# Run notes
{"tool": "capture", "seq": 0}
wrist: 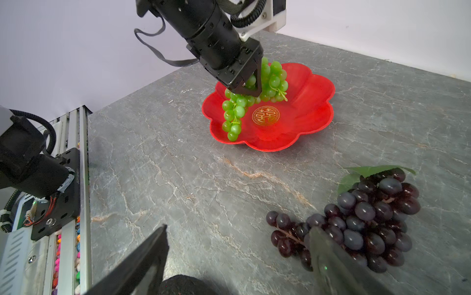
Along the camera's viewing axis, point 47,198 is 12.4 inches out.
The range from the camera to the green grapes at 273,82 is 11.3 inches.
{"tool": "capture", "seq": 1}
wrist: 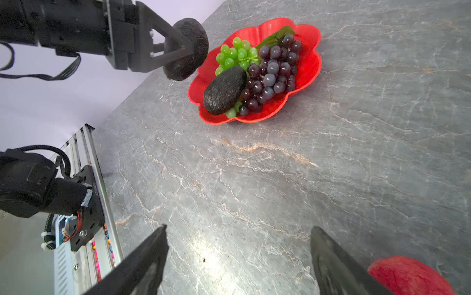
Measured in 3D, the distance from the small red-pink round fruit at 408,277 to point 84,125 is 32.0 inches.
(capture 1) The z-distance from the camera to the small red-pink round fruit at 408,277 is 4.7 inches.
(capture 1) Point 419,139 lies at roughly 7.8 inches from the camera.
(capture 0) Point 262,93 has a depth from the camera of 11.9 inches.
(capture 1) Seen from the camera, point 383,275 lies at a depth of 5.0 inches.
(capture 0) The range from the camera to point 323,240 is 3.1 inches.
